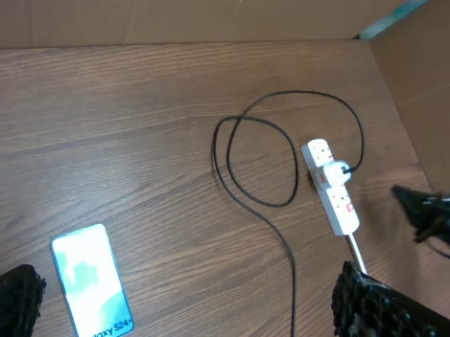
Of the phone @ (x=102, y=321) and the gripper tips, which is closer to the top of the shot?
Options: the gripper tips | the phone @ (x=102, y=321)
the gripper tips
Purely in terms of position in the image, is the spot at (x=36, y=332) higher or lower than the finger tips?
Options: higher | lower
lower
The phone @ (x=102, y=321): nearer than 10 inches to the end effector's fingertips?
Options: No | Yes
No
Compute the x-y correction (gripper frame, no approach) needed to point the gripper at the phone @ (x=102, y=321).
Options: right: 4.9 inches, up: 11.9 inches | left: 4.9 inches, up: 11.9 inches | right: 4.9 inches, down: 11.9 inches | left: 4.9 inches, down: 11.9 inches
left: 4.9 inches, down: 11.9 inches
